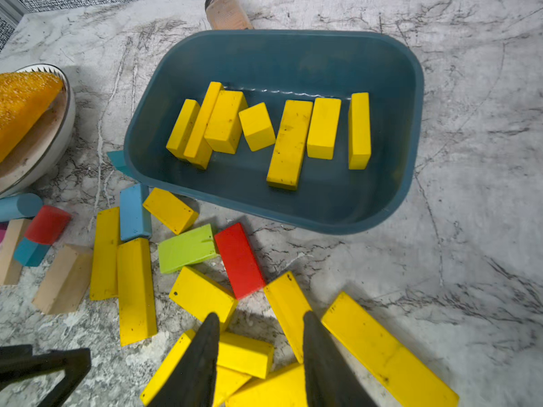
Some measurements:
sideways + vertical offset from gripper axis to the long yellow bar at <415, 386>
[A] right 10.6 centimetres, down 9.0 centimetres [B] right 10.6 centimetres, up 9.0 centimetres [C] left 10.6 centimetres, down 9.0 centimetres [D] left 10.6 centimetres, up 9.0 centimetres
A
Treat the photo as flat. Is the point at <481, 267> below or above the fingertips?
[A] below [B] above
B
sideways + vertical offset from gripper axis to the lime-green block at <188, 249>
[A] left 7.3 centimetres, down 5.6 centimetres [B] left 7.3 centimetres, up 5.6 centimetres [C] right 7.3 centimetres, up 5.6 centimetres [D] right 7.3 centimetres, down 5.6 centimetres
A
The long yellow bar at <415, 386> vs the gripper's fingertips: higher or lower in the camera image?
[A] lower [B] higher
A
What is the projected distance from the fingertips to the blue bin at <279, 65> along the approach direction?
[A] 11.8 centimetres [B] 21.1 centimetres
B
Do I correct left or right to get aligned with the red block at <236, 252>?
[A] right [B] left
B
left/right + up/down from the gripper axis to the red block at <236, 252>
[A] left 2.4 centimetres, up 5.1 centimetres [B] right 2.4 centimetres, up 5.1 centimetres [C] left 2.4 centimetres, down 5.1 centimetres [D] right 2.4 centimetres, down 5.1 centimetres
C
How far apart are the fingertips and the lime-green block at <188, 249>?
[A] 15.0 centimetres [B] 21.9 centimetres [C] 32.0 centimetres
A
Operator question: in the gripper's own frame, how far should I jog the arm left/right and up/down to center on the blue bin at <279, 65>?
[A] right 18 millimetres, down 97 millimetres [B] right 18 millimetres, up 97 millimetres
B
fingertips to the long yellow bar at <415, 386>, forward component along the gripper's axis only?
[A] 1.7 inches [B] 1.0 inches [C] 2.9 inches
B
